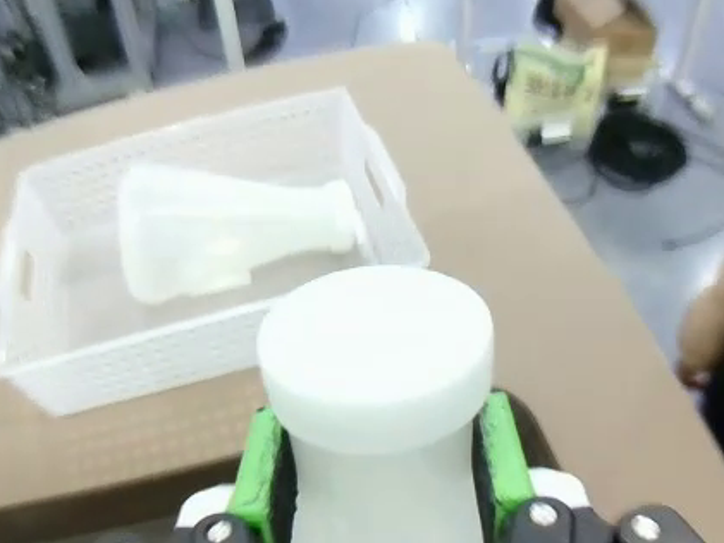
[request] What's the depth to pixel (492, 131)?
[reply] Around 58.8 centimeters.
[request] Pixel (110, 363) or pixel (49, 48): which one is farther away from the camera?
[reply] I'd go with pixel (49, 48).
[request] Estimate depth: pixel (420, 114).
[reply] It's 60.9 centimeters away.
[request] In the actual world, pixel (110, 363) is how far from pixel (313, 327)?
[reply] Estimated: 27.9 centimeters.
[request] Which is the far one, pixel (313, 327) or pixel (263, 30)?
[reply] pixel (263, 30)
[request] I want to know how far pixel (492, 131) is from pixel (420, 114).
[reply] Close to 7.4 centimeters.
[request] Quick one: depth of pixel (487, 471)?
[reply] It's 12.0 centimeters away.
